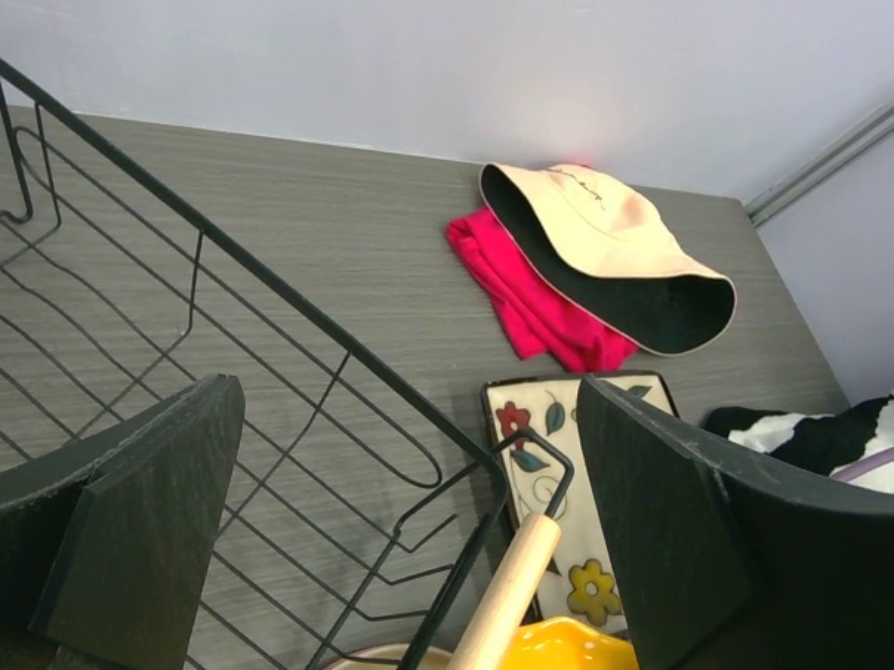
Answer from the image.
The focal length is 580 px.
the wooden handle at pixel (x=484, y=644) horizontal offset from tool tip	right 28 millimeters
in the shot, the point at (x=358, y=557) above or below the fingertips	below
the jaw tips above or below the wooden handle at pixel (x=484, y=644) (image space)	above
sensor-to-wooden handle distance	233 millimeters
